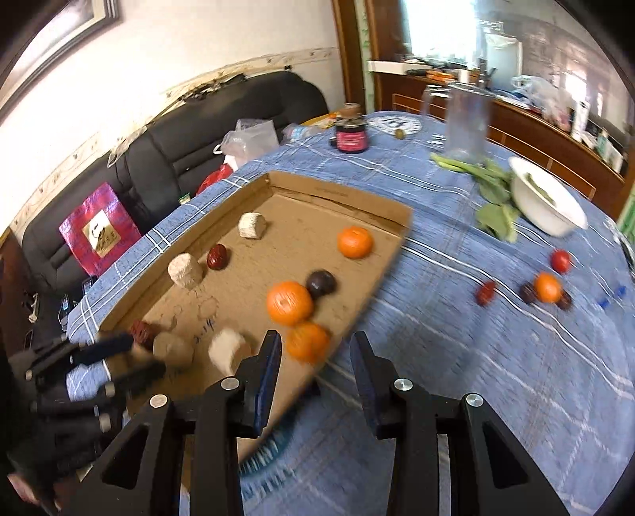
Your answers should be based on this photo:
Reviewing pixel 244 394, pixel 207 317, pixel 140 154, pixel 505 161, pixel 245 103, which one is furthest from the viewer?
pixel 245 103

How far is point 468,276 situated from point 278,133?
1085 millimetres

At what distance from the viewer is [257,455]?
140 mm

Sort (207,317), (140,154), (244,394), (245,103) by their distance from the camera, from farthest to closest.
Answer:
(245,103)
(140,154)
(207,317)
(244,394)

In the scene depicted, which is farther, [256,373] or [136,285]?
[136,285]

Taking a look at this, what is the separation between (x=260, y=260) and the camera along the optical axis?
0.840 ft

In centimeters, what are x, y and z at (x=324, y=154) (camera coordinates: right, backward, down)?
(2.0, -39.5, -21.2)

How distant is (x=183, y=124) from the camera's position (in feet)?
2.718

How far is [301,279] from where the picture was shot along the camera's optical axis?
23.3 cm

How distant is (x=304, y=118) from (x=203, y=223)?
111.6 cm

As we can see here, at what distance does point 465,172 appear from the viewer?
31.7cm

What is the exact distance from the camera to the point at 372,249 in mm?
245

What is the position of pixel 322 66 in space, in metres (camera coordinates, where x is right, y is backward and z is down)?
(0.055, -1.130, -1.311)

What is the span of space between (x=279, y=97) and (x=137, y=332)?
1236 millimetres

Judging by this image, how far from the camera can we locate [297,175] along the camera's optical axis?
29.0cm

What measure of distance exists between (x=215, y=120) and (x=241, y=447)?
3.879 ft

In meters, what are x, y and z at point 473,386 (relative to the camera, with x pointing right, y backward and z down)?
(0.126, -0.147, 0.089)

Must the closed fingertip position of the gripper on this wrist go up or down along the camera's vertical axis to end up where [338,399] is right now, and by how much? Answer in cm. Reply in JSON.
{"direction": "down", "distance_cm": 5.7}

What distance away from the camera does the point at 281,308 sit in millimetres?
186

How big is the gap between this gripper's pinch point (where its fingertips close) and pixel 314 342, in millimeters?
38

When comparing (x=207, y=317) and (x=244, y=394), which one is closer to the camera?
(x=244, y=394)

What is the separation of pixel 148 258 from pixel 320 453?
315 mm

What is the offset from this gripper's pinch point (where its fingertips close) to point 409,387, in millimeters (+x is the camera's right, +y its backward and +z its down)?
(33, 55, 4)

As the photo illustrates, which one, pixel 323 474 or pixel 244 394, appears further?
pixel 323 474

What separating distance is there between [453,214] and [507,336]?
0.510 feet

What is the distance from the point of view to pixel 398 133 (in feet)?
1.364

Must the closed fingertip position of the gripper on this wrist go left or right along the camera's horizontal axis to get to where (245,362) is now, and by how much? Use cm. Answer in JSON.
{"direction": "left", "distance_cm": 2.9}
